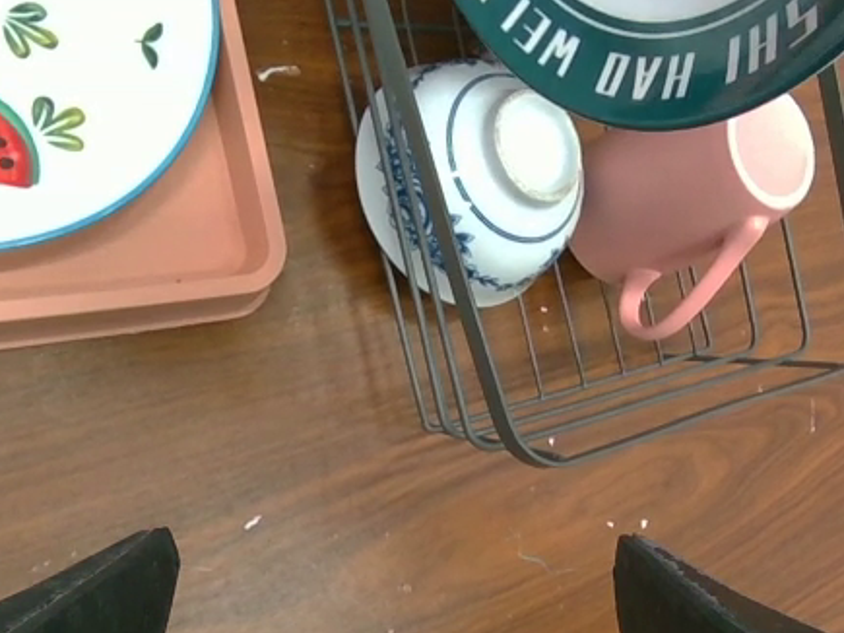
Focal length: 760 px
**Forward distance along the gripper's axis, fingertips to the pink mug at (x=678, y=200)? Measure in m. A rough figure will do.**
Depth-wise, along the approach, the pink mug at (x=678, y=200) lies in front of the fingers by 0.23 m.

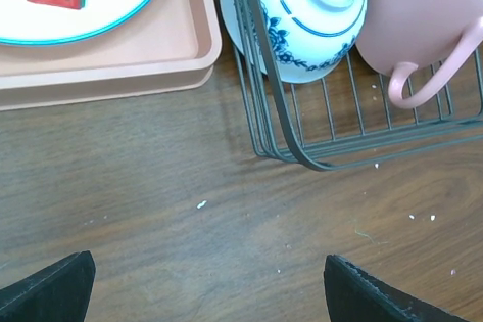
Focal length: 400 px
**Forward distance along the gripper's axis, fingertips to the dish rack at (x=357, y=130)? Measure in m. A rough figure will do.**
Depth-wise, along the approach, the dish rack at (x=357, y=130) lies in front of the fingers by 0.20 m.

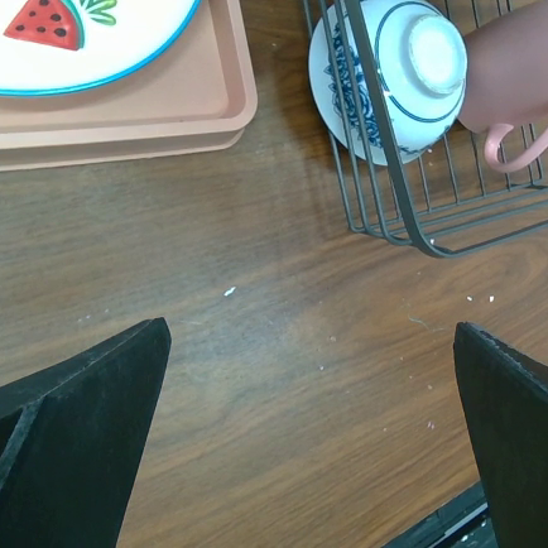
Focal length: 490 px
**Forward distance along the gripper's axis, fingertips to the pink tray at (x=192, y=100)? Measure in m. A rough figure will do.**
Depth-wise, along the approach, the pink tray at (x=192, y=100) lies in front of the fingers by 0.17 m.

